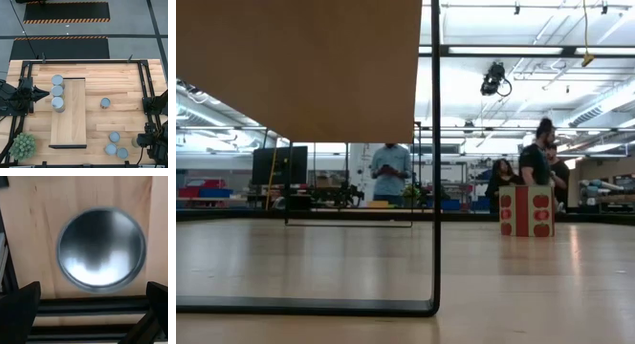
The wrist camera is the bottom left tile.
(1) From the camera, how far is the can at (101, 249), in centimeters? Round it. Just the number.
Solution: 20
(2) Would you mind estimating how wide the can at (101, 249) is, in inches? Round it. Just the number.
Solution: 5
